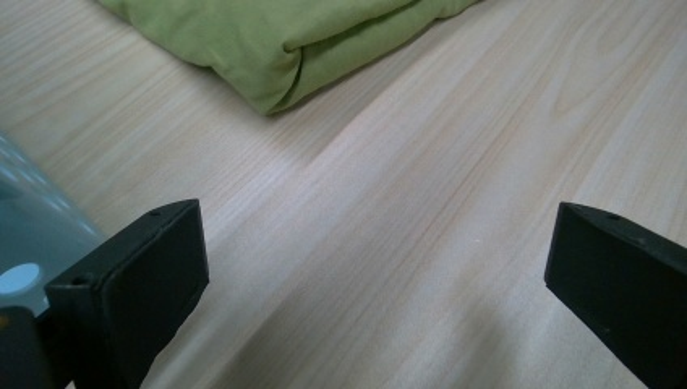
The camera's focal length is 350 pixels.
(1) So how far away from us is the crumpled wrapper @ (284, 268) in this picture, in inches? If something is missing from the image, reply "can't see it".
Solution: can't see it
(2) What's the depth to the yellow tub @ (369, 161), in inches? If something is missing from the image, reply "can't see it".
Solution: can't see it
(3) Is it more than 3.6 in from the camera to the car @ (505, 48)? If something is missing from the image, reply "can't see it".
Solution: can't see it
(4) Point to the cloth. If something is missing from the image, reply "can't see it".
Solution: (292, 49)
